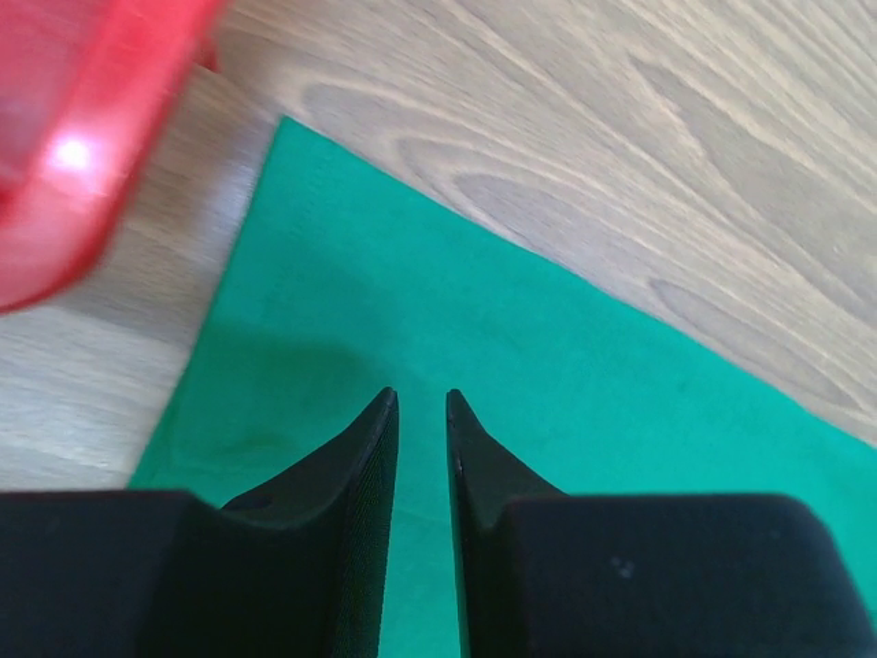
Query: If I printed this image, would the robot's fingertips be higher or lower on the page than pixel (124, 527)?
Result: Higher.
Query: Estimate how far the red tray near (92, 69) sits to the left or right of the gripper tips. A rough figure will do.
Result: Left by 5 centimetres.
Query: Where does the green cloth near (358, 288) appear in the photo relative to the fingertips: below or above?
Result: Above.
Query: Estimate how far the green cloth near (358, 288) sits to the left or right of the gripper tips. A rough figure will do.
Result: Left by 2 centimetres.
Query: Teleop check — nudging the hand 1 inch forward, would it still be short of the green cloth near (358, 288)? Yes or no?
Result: Yes.
